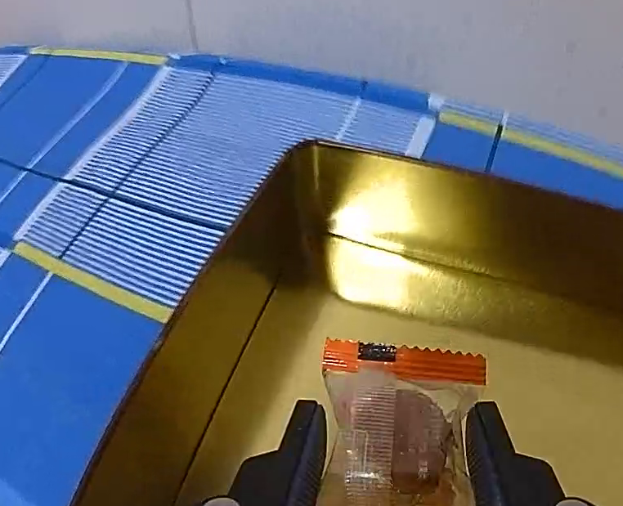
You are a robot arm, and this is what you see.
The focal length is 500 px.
Relative to the camera, is the surface at (156, 409) nearer than the surface at (551, 71)?
yes
Relative to the camera, is the surface at (382, 78) nearer than the surface at (90, 33)?
yes
Relative to the camera, is the surface at (540, 475) nearer than the surface at (56, 58)?
yes
